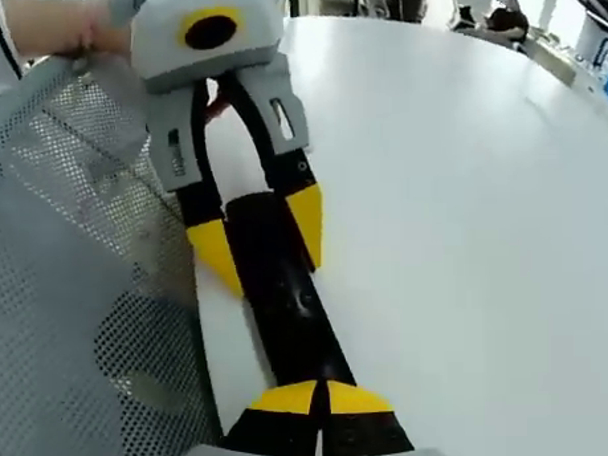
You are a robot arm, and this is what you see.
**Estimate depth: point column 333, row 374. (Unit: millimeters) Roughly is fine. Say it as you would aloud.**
one hundred twenty-five millimetres

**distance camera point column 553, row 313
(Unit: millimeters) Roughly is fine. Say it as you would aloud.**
one hundred forty-seven millimetres

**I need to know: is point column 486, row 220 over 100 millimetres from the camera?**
yes

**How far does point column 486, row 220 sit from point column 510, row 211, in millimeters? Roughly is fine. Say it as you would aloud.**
thirty-eight millimetres

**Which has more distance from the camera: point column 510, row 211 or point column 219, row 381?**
point column 510, row 211

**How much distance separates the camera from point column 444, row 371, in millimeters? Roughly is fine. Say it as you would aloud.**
one hundred thirty-four millimetres

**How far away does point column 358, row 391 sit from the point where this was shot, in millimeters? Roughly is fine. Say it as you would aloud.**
ninety-one millimetres

